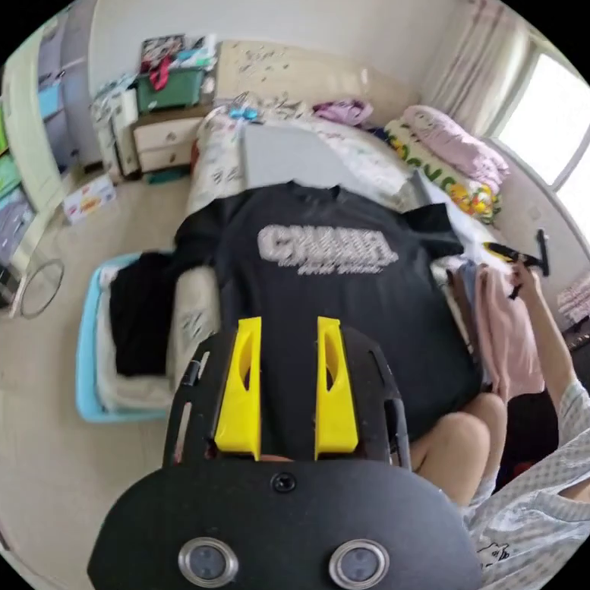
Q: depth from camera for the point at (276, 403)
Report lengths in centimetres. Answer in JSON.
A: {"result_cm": 28.6}
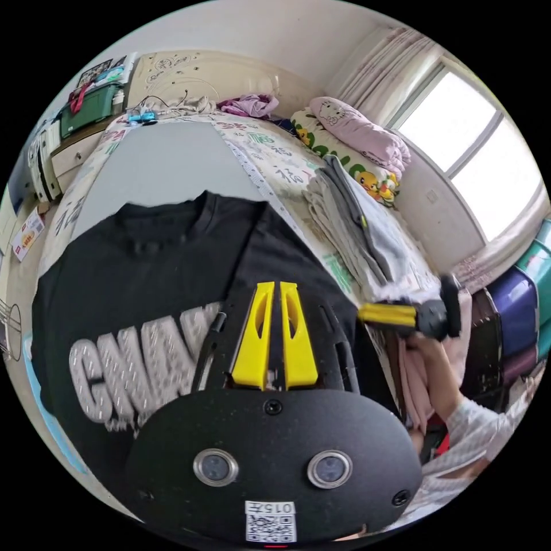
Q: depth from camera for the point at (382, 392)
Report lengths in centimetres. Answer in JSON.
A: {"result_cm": 23.9}
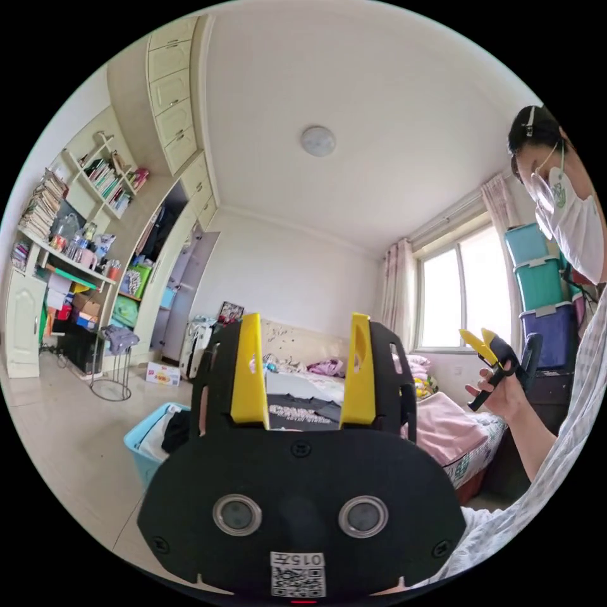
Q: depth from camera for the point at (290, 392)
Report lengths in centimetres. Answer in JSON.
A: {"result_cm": 108.2}
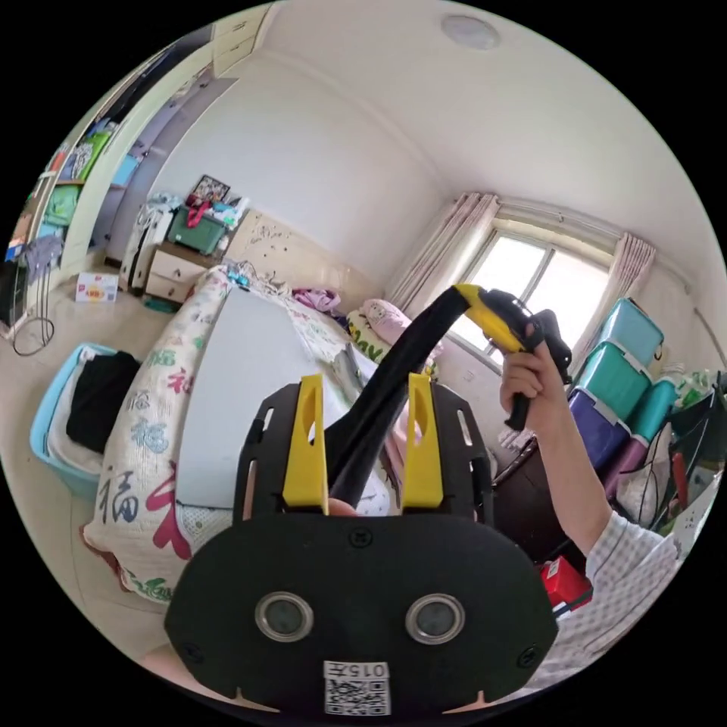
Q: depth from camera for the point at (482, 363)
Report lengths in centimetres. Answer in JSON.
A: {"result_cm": 175.2}
